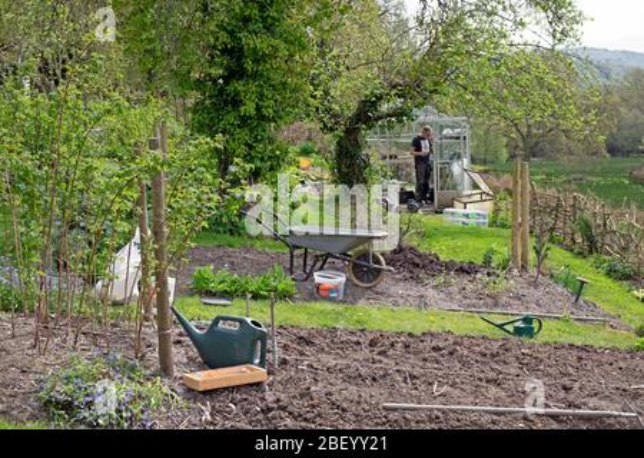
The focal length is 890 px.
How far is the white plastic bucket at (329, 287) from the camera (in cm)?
821.9
